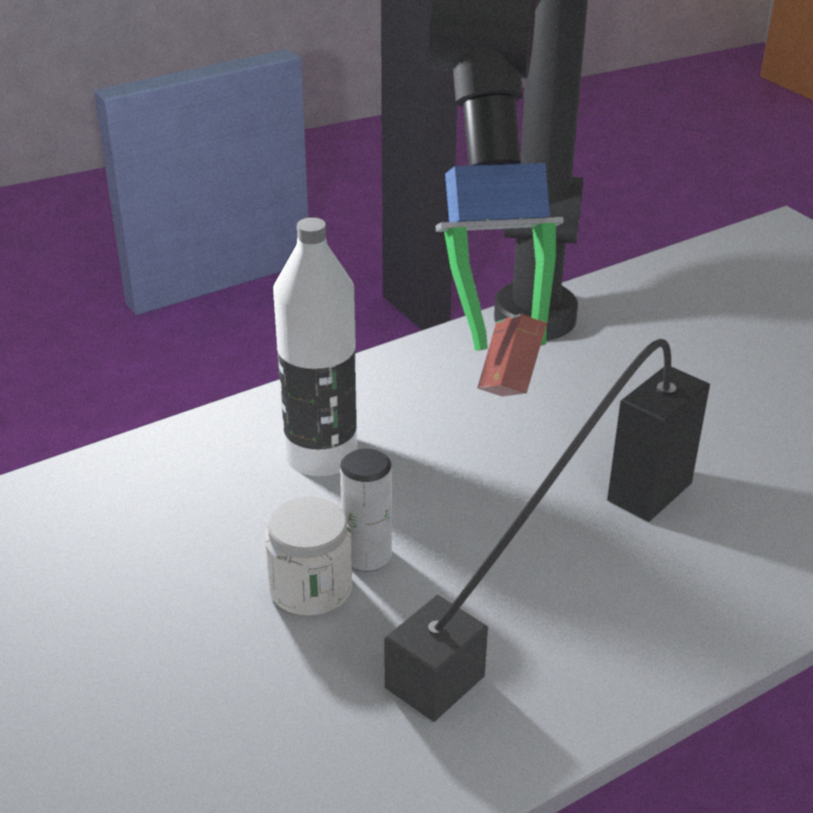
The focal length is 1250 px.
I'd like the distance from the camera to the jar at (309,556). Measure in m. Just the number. 1.24
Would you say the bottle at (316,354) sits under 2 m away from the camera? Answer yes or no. Yes.
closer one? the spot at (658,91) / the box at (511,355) box at (511,355)
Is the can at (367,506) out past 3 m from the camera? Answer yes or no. No.
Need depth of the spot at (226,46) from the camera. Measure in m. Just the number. 3.64
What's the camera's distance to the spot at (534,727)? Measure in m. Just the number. 1.18
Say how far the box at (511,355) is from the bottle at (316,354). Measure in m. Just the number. 0.26
